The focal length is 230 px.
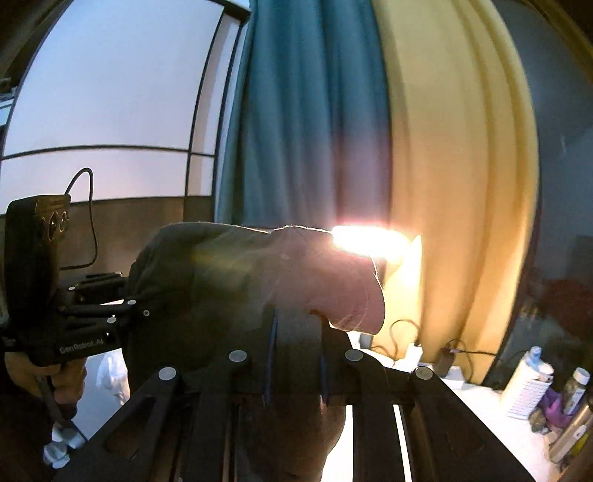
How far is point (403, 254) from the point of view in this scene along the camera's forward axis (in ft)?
1.487

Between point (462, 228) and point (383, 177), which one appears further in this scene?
point (383, 177)

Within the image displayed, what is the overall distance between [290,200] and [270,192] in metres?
0.078

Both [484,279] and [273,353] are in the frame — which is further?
[484,279]

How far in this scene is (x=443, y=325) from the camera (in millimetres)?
440

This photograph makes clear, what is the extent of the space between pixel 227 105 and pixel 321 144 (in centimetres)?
37.7

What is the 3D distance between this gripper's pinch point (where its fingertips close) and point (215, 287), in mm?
52

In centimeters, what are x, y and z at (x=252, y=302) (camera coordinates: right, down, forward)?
(-2.3, 2.6, 12.0)

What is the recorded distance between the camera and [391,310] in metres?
0.514

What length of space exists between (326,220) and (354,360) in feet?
1.704

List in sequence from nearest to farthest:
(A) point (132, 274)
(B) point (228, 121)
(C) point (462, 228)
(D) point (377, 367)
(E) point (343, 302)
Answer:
(D) point (377, 367)
(E) point (343, 302)
(A) point (132, 274)
(C) point (462, 228)
(B) point (228, 121)

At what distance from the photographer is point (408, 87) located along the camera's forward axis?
322mm

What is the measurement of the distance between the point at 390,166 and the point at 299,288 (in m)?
0.450

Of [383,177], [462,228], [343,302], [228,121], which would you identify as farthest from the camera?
[228,121]

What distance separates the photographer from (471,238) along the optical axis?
0.379m

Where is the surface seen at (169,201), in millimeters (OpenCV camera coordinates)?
(-335, -141, 537)

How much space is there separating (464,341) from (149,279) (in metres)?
0.615

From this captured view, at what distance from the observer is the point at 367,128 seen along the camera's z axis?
1.405ft

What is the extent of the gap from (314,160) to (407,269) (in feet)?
1.161

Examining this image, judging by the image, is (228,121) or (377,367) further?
(228,121)

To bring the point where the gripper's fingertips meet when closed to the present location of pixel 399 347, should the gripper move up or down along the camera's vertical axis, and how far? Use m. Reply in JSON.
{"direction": "down", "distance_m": 0.208}

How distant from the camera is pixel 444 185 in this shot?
1.206 ft

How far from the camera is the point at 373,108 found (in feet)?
1.342

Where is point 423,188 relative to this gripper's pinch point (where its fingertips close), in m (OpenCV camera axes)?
(0.251, -0.163, 0.251)

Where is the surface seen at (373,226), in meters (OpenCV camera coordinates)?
(0.179, -0.061, 0.496)

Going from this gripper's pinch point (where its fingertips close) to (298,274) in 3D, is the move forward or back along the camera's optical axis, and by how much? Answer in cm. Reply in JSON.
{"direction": "back", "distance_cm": 2.0}

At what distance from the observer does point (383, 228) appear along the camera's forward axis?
482mm
